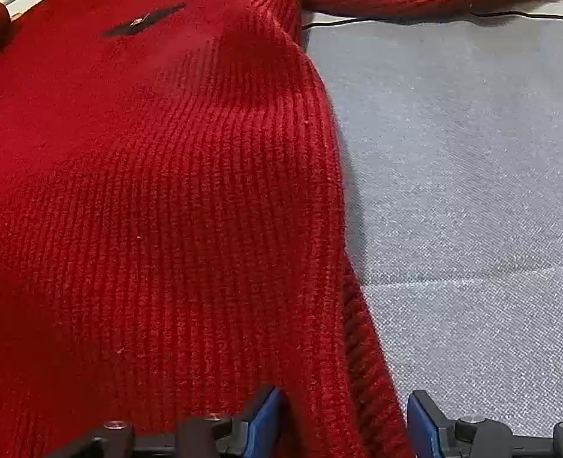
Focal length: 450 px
Operator: What is the distance between the camera and point (111, 221) in millimeters? Answer in a sentence.
Robot: Its depth is about 191 millimetres.
Operator: How far does the camera sit from point (252, 24) in millimeters? Tell me briefly.
Robot: 268 millimetres from the camera.
Operator: Depth-wise, point (189, 14) or point (45, 122): which comes first? Answer in a sentence.
Robot: Pretty sure it's point (45, 122).
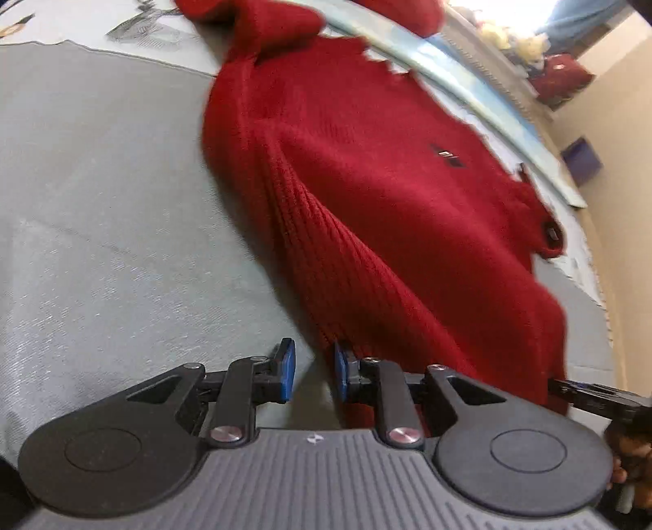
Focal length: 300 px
Operator: What is the distance between the camera and point (545, 82) in millimeters? Answer in a sentence.
Robot: Its depth is about 1016 millimetres.
Operator: How far does the camera sit from point (564, 204) in millimeters? Tell me briefly.
Robot: 837 millimetres from the camera.
Operator: Depth-wise, point (405, 423) or point (164, 480): which comes first? Answer in a sentence.
Robot: Pretty sure it's point (164, 480).
